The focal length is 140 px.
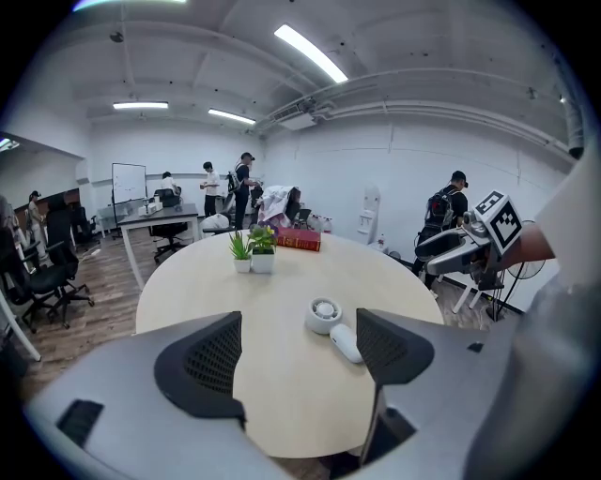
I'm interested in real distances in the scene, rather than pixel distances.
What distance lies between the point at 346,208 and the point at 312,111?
2419mm

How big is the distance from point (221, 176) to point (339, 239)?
16.281 feet

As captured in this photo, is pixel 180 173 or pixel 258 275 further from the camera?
pixel 180 173

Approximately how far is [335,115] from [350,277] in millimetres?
3500

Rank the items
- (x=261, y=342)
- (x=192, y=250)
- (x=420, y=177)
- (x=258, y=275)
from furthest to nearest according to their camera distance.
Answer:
1. (x=420, y=177)
2. (x=192, y=250)
3. (x=258, y=275)
4. (x=261, y=342)

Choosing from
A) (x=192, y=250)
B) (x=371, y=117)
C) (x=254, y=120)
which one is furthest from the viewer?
(x=254, y=120)

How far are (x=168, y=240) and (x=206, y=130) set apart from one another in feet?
12.71

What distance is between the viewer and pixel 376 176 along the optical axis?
2468 mm

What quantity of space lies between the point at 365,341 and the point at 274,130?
5.76 m

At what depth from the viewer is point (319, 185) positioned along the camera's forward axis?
3.40 metres

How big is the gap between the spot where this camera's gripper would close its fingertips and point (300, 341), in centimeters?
18.3

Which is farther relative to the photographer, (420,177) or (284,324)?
(420,177)

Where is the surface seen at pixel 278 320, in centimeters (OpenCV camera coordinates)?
(-4.7, 16.9, 27.8)

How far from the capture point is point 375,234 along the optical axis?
8.593 ft

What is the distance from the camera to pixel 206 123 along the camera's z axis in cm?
319.9

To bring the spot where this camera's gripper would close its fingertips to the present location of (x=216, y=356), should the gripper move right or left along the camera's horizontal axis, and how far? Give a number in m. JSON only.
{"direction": "left", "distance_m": 0.050}

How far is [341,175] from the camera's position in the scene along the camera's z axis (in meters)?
2.97

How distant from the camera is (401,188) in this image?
85.98 inches

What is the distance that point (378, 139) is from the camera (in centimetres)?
229.4

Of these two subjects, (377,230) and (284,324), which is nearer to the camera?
(284,324)

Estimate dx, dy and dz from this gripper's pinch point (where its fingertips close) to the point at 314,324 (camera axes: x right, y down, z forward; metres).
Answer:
(0.018, 0.108, 0.139)

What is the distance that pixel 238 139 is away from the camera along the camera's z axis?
13.493ft

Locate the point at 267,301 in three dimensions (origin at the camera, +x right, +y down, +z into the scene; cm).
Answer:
(-8.2, 14.7, 32.6)

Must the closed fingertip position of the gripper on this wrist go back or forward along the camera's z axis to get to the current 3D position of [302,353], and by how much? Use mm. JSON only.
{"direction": "forward", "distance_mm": 100}

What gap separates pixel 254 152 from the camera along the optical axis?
15.265ft

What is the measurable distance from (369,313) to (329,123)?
4.24 metres

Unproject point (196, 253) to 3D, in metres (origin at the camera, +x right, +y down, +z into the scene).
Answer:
(-0.425, 0.051, 0.505)
